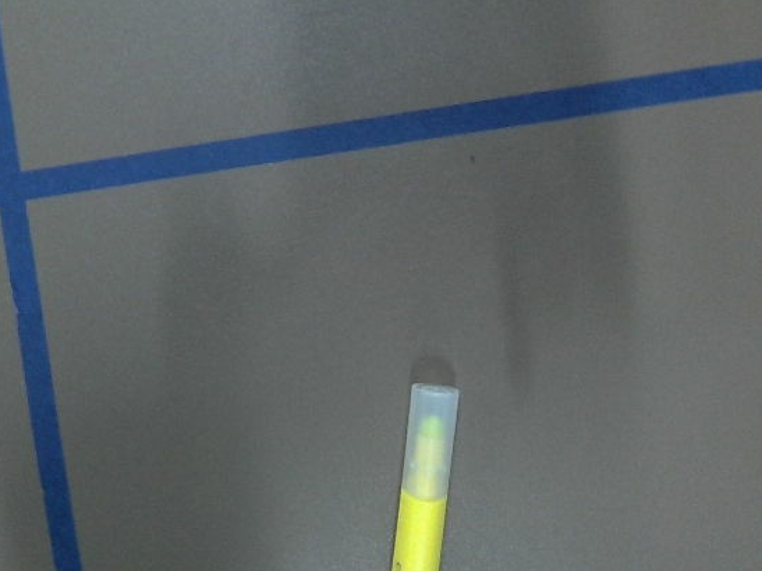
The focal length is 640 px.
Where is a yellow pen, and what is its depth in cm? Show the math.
Pixel: (433, 401)
Opposite edges: (399, 504), (445, 510)
Size in pixels = sqrt((445 - 399)^2 + (510 - 504)^2) = 46 px
True size ≈ 1.5 cm
Depth = focal length * true size / size in pixels = 640 * 1.5 / 46 = 20.9 cm
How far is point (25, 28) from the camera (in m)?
0.221
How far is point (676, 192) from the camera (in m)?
0.211
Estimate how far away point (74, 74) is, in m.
0.221
